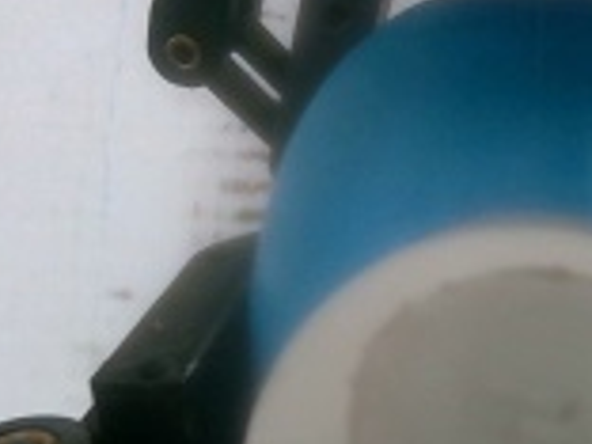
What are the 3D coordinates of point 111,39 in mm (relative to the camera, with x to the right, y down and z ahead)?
(-72, -73, 355)

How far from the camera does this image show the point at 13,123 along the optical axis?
364mm

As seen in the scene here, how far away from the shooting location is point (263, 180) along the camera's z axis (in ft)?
1.090

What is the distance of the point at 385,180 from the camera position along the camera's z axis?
0.252ft

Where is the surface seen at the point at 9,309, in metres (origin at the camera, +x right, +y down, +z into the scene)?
(-0.114, 0.036, 0.359)

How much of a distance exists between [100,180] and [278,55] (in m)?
0.240

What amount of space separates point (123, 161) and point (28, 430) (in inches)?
10.94

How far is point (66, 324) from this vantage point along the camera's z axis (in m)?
0.352

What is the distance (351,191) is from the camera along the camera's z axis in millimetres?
80

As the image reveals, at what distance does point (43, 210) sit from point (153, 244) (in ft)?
0.162

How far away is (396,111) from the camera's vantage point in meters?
0.080

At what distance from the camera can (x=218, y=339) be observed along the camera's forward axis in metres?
0.081

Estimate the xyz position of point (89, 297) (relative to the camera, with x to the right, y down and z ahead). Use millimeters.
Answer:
(-81, 31, 350)

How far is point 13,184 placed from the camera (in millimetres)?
363

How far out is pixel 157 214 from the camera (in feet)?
1.129

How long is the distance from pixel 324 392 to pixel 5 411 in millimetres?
311

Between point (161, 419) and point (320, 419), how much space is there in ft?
0.046
